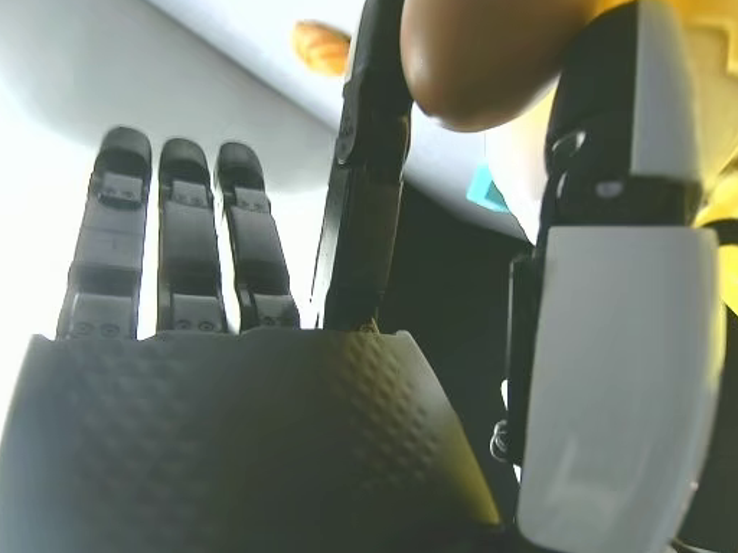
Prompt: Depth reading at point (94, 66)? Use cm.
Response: 27.4

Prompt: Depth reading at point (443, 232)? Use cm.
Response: 73.5

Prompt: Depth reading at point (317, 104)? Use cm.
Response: 40.0

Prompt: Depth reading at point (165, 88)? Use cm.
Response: 31.5

